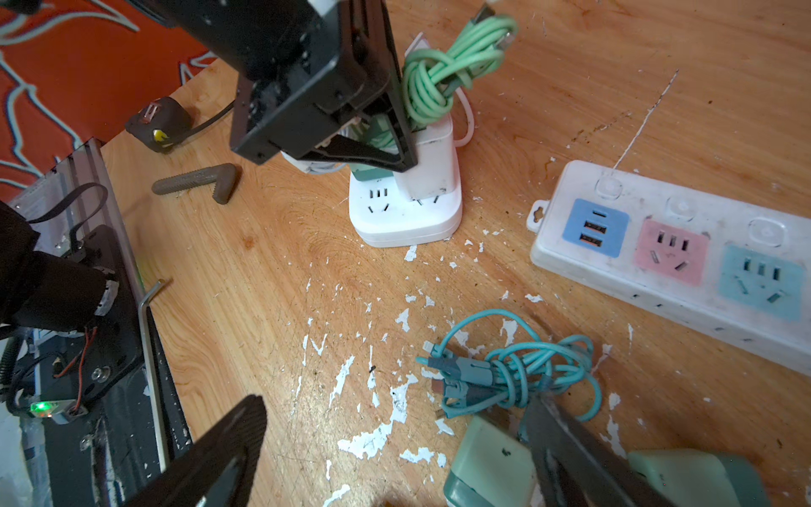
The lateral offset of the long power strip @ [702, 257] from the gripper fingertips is 0.189m to the right.
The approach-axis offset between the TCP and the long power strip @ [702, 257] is 0.088m.
